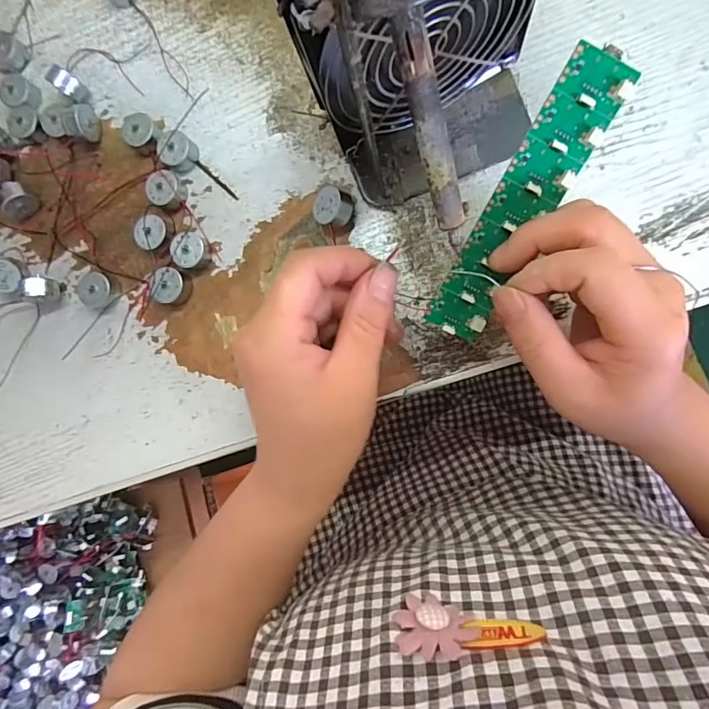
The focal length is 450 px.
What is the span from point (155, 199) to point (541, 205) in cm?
24.1

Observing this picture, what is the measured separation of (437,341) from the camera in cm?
28.0

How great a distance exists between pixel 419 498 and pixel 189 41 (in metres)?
0.39

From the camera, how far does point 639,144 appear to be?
0.27 meters

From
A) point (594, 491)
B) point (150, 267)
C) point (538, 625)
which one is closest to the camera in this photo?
point (538, 625)

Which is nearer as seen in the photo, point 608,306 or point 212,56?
point 608,306

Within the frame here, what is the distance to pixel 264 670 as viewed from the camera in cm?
20.7

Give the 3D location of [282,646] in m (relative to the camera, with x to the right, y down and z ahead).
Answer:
(-0.035, 0.141, 0.220)

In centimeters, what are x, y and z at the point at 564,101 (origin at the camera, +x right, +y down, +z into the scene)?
(9.1, -11.0, 19.7)

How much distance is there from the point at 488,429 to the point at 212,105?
372 millimetres

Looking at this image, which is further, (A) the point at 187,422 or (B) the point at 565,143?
(A) the point at 187,422

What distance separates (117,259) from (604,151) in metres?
0.32

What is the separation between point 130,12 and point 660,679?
0.49m

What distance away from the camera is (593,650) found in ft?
0.62

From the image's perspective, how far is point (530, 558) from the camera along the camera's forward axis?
0.760ft

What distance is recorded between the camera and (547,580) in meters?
0.22

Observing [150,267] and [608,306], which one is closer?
[608,306]

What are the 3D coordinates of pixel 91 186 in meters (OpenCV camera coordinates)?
(-0.188, -0.120, 0.324)

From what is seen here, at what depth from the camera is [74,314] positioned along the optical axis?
323 mm

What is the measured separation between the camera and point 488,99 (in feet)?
0.92

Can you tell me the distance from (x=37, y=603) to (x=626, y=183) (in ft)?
2.27

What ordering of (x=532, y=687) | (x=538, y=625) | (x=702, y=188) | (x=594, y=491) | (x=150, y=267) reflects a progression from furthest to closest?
(x=594, y=491) → (x=150, y=267) → (x=702, y=188) → (x=538, y=625) → (x=532, y=687)

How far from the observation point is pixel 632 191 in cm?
26.6
